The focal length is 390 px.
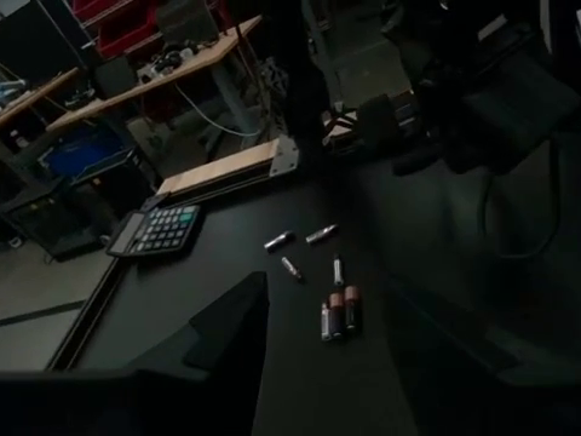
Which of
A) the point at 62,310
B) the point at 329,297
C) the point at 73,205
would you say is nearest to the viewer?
the point at 329,297

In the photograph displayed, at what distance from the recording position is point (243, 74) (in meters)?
3.055

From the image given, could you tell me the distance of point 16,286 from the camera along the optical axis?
9.326 feet

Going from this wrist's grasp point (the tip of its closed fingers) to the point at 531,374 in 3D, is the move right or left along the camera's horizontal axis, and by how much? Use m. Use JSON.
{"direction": "right", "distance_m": 0.026}

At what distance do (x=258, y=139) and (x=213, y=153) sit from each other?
1.230 feet

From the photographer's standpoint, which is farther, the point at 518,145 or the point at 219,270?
the point at 219,270

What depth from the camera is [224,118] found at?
10.415 feet

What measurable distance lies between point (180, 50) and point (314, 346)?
2.621 meters

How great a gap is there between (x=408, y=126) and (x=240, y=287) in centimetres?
38.2

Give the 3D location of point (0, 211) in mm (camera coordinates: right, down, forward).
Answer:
(-2124, -49, 2813)

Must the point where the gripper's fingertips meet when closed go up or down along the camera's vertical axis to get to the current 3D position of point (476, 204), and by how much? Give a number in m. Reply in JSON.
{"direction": "up", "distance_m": 0.036}

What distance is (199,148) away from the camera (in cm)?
317.6

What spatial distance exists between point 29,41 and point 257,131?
2.583 metres

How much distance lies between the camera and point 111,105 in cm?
269.7

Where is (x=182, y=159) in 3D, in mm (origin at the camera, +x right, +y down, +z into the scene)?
(-877, -475, 3162)

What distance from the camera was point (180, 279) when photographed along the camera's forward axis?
59.4 centimetres

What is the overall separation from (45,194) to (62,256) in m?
0.542

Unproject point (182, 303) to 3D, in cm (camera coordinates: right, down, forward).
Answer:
(-15.2, 12.0, 54.6)

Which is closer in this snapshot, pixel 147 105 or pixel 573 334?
pixel 573 334

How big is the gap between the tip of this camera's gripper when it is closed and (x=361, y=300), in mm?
323

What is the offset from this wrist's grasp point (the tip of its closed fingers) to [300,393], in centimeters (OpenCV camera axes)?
(0.1, 14.5, 25.8)

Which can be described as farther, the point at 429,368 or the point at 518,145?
the point at 518,145

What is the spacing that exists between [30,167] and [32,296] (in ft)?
3.535

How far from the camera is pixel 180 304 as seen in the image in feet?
1.789

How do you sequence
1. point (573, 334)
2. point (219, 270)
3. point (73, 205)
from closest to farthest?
point (573, 334) → point (219, 270) → point (73, 205)

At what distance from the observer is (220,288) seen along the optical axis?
1.760 ft

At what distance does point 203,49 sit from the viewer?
261.0 centimetres
